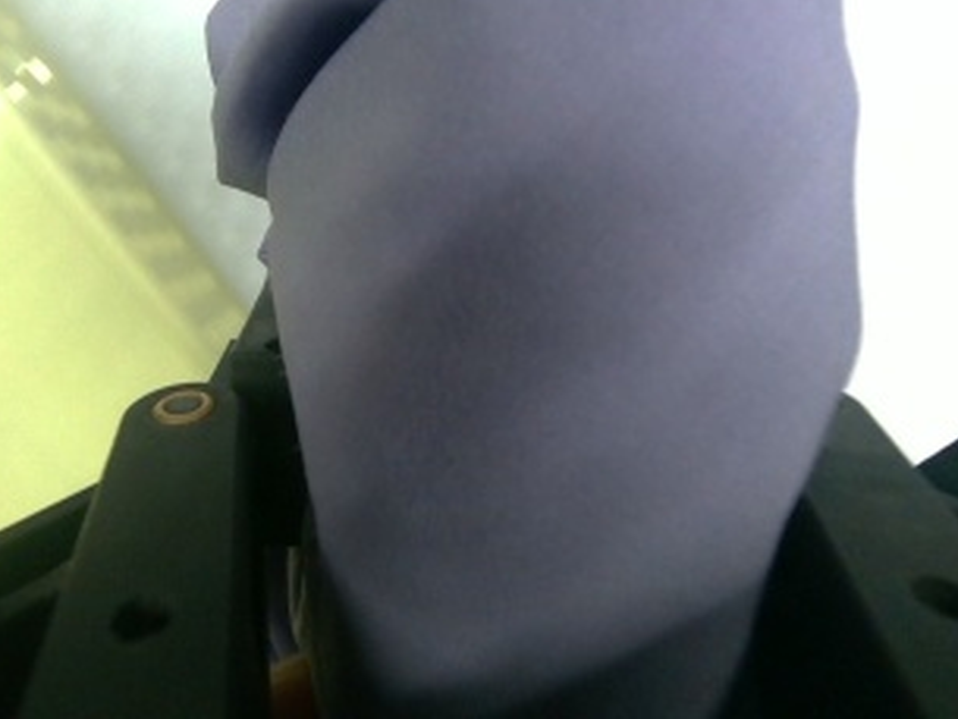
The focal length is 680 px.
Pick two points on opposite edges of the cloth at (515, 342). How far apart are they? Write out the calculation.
Physical size: about 5.5 cm
Edges: (284, 342), (855, 342)
Size in the image = 855 - 284 = 571 px
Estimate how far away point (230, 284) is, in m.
0.238
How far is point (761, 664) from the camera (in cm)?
6.9
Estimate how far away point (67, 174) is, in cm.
22.6
